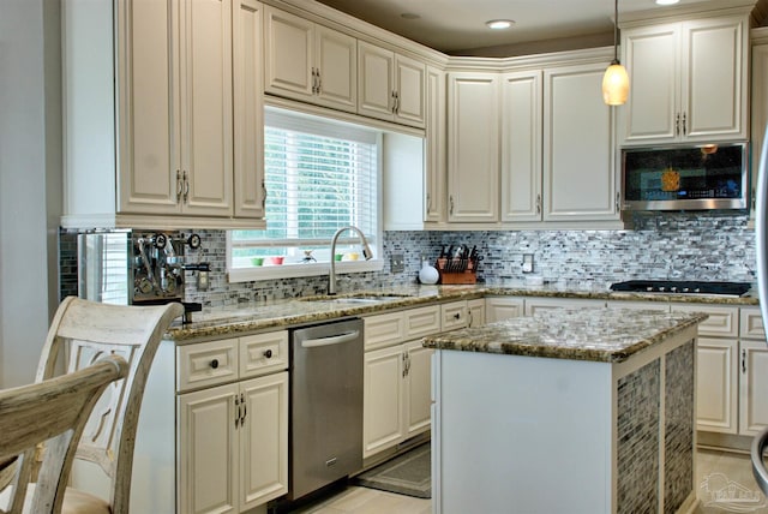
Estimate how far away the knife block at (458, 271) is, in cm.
533.2
